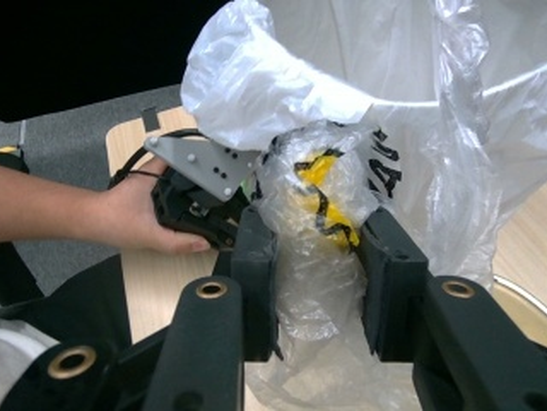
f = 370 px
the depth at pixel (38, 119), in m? It's about 1.528 metres away.
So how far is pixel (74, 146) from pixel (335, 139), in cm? Roughly 155.2 centimetres.
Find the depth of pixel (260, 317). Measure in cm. Roughly 8.1 centimetres from the viewpoint.
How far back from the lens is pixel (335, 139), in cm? Somewhere near 9.7 centimetres.
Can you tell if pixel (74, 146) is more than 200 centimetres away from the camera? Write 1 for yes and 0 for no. 0
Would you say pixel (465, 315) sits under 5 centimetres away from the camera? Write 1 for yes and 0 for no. 0
